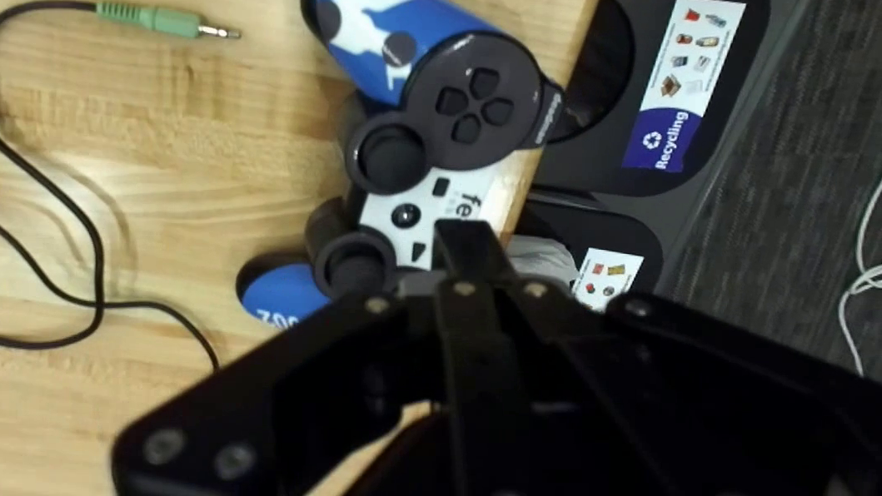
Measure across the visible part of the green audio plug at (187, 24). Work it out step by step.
Physical span ≈ 5.2 cm
Edge pixels: (93, 7), (240, 34)
Span in pixels = √((240 − 93)² + (34 − 7)²) = 149 px
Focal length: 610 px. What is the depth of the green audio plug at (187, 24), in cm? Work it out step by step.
Depth = focal length × physical span / span in pixels = 610 × 5.2 / 149 = 21.3 cm
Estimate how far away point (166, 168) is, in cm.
25.4
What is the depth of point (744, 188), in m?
1.381
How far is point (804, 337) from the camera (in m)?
1.576
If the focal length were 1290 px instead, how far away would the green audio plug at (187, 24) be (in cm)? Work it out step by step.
Depth = focal length × physical span / span in pixels = 1290 × 5.2 / 149 = 45.0 cm
